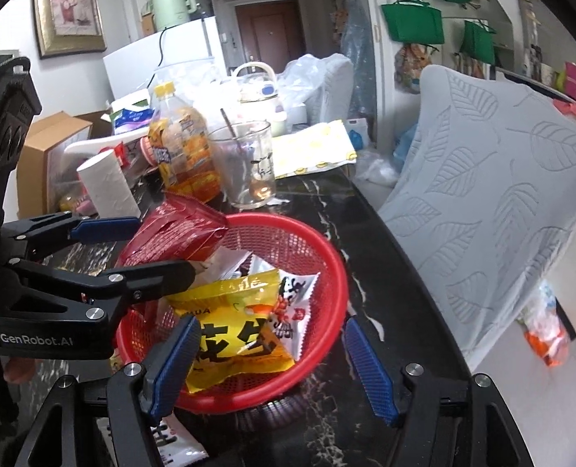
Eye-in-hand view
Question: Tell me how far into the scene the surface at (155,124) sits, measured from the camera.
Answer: ~12 inches

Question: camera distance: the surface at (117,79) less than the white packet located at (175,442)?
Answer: no

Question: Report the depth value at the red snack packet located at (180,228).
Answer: ~6 inches

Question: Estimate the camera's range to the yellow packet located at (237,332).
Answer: ~5 inches

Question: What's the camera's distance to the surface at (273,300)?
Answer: ~6 inches

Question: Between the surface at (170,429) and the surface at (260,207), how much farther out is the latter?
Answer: ~9 inches

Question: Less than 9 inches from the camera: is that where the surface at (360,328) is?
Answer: yes

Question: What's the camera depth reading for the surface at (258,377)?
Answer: ~6 inches

